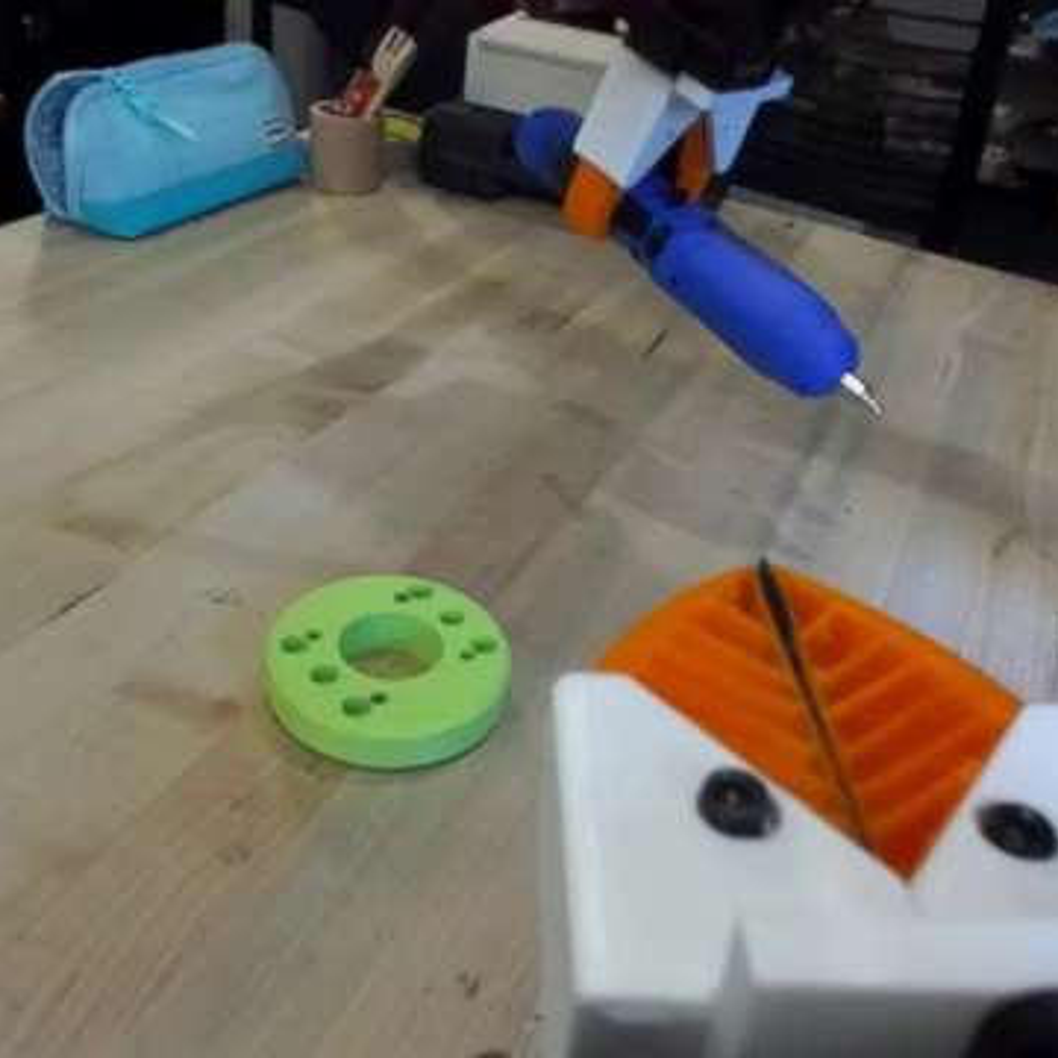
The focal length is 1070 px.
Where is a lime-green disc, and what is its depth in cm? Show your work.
Location: (383, 721)
Edge pixels: (265, 673), (506, 673)
Size in the image = 506 - 265 = 241 px
Physical size ≈ 8.8 cm
Depth = focal length · physical size / size in the image = 1070 · 8.8 / 241 = 39.1 cm
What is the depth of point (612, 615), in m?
0.466
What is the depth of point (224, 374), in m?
0.598
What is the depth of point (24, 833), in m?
0.340
